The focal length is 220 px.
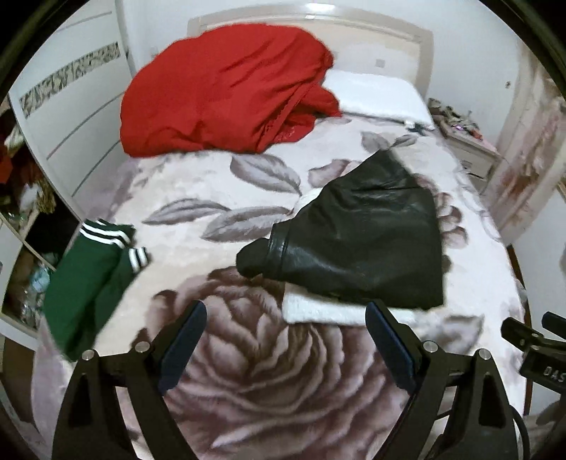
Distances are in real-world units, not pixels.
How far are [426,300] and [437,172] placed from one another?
525mm

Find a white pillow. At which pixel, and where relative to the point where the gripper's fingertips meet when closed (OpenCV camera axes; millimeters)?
(375, 92), offset (393, -685, 602)

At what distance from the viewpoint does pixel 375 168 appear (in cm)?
29.9

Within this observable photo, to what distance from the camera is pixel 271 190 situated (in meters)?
0.497

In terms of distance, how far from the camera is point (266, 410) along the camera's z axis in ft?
0.767

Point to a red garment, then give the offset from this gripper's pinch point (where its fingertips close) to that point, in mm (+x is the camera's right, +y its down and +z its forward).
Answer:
(226, 88), offset (-178, -494, 394)

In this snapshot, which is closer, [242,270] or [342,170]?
[242,270]

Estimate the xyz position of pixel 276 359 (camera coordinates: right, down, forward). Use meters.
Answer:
(-0.013, 0.170, 0.281)

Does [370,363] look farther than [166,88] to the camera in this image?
No

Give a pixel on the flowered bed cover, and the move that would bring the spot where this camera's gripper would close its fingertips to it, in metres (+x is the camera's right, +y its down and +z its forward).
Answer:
[269,372], offset (-0.023, 0.151, 0.139)

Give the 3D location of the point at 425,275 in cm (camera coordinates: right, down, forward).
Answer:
(18.3, 4.5, 24.2)

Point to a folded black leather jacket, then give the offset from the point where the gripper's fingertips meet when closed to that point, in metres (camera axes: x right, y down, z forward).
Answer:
[368, 234], offset (0.107, -0.044, 0.137)

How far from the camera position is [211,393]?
0.250 m

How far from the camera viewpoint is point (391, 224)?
0.886 ft

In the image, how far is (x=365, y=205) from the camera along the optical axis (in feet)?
0.947

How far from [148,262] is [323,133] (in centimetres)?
62.1

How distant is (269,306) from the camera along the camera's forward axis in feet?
1.096

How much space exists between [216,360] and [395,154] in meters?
0.712

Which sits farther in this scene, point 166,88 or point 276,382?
point 166,88

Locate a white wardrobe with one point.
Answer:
(71, 106)

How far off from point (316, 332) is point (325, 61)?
3.396 feet

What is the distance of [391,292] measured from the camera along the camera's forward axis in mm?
240
